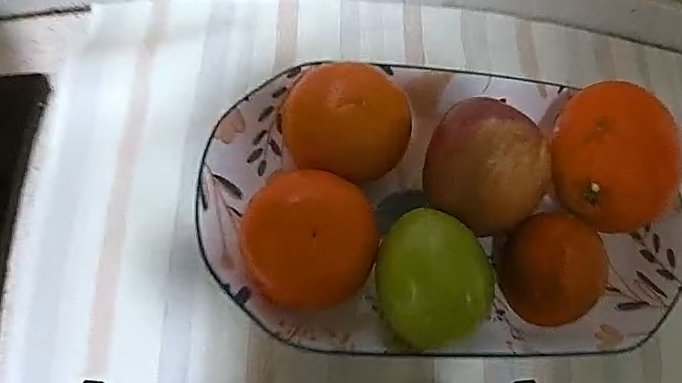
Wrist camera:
Answer right or left: where is the red-yellow apple located at (486,165) relative to the striped cloth located at (160,345) in the photo? -> right
Which side of the image would the striped cloth located at (160,345) move toward on its way to the green apple located at (432,278), the left or the right? -> right
The direction from the green apple located at (432,278) to the striped cloth located at (160,345) in the image: down or up? -> down
Where is the green apple located at (432,278) vertically in the frame compared to the red-yellow apple located at (486,165), up or down? -> down
